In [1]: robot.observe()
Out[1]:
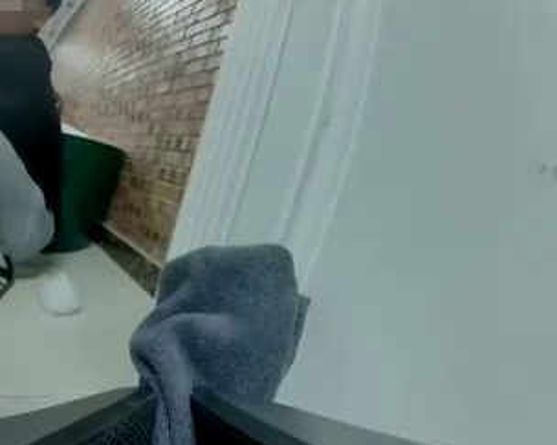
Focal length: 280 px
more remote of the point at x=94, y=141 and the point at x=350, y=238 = The point at x=94, y=141
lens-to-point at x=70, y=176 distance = 87.3 cm
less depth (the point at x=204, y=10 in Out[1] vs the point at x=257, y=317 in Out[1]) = The point at x=257, y=317 in Out[1]
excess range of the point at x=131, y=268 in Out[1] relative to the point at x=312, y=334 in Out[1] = 92.6 cm
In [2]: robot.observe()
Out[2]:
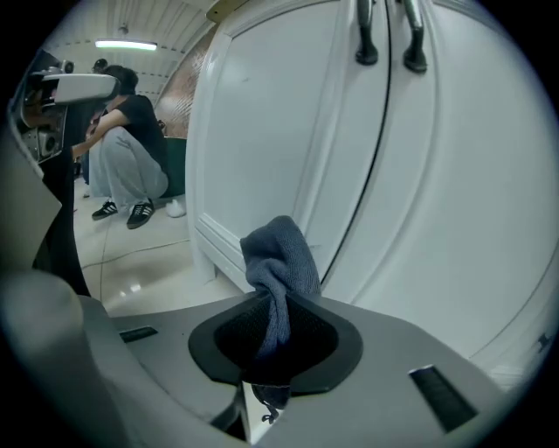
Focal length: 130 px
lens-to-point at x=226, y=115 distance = 14.8 cm
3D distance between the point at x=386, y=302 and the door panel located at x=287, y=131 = 17.5 cm
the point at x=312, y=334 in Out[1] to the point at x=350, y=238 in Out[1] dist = 4.4 cm
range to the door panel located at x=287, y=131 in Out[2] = 10.7 cm
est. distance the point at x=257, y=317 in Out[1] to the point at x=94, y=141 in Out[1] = 111.4 cm
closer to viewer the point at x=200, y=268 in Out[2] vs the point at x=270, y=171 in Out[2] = The point at x=270, y=171 in Out[2]
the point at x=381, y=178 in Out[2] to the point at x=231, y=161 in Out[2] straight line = 16.4 cm
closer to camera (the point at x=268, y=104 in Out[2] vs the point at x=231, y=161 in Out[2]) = The point at x=268, y=104 in Out[2]
